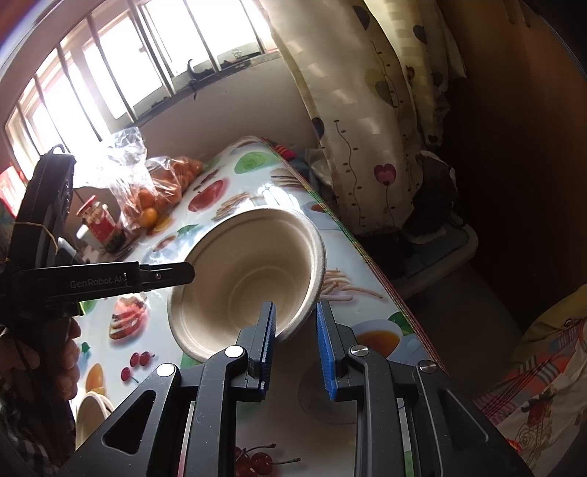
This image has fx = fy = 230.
Who is nearer to the camera, the spot at (420, 277) or the spot at (179, 263)? Use a full sentence.
Answer: Between the spot at (420, 277) and the spot at (179, 263), the lens is nearest to the spot at (179, 263).
Is the spot at (161, 188) nearer than 67 cm to the camera or not? Return a boolean.
Answer: True
camera to the spot at (277, 166) longer than camera to the spot at (361, 280)? Return a boolean.
Answer: True
Find the depth of the spot at (347, 363). In centimetres, please. Use a full sentence.
Answer: From the lens, the spot at (347, 363) is about 7.3 cm away.
Give me the direct distance from the spot at (361, 280) to the spot at (450, 95). In centimetres, please. Use a full sentence.
Answer: The direct distance between the spot at (361, 280) and the spot at (450, 95) works out to 72.8 cm.
Give the depth of the spot at (450, 95) relative to the camera. In centimetres, please. Tell me briefly.
Answer: The depth of the spot at (450, 95) is 45.1 cm.
The spot at (179, 263) is how far from the spot at (420, 277) (centimetres)? Use a full sentence.
Answer: A straight line from the spot at (420, 277) to the spot at (179, 263) would be 52.8 cm long.
How far does the spot at (161, 188) sit from the spot at (277, 166) (centimetres)? Use a full sentence.
Answer: The distance from the spot at (277, 166) to the spot at (161, 188) is 24.8 cm.
